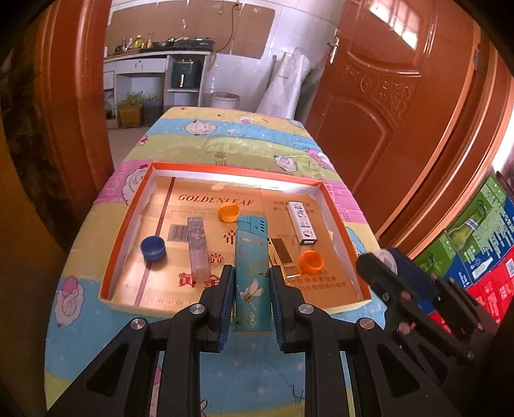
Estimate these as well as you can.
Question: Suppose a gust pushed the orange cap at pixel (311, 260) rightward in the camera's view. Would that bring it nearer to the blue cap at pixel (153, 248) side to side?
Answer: No

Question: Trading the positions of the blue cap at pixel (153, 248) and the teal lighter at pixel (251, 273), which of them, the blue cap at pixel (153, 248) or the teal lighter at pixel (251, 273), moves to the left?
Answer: The teal lighter

